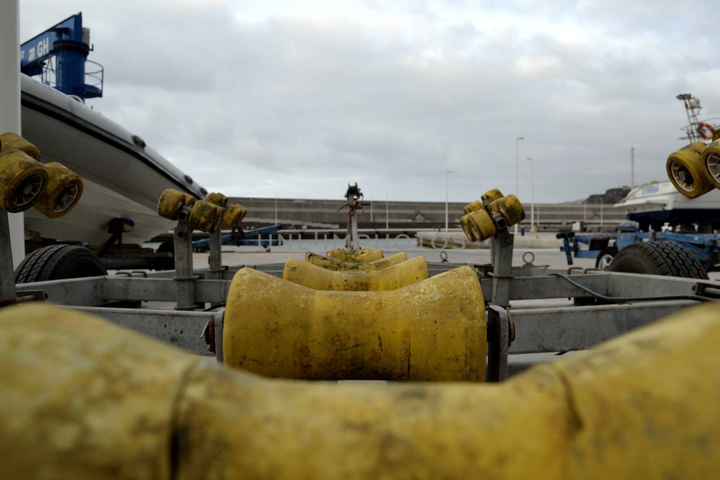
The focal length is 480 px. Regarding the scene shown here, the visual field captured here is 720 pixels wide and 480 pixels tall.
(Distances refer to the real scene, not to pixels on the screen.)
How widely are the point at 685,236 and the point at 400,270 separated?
8.83m

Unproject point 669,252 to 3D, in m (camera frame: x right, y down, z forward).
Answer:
(2.57, 0.10, 3.97)

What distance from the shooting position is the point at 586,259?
629 inches

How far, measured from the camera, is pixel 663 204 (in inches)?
523

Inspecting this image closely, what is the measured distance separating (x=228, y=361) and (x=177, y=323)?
0.89 metres

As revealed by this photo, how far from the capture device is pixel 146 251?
9086 millimetres

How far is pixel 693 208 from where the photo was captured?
12.9 meters

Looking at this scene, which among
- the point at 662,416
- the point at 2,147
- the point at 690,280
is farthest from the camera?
the point at 690,280

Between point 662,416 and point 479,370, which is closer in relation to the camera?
point 662,416

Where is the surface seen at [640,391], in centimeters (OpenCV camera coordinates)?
(32, 17, 55)

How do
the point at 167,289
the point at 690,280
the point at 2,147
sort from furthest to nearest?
the point at 167,289 > the point at 690,280 > the point at 2,147

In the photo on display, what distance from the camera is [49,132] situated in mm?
6785

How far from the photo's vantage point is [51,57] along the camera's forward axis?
13.6 m

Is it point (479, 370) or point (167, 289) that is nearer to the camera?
point (479, 370)

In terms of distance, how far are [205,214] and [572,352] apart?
3.15 metres

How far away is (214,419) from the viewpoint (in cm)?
56

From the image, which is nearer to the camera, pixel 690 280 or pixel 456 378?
pixel 456 378

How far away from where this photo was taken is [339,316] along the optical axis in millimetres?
1350

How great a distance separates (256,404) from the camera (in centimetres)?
59

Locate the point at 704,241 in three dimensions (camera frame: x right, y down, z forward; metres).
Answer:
(6.06, 0.02, 8.42)

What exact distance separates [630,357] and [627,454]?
109 mm

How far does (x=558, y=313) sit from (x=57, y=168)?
8.16 ft

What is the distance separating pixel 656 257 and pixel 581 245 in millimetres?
11552
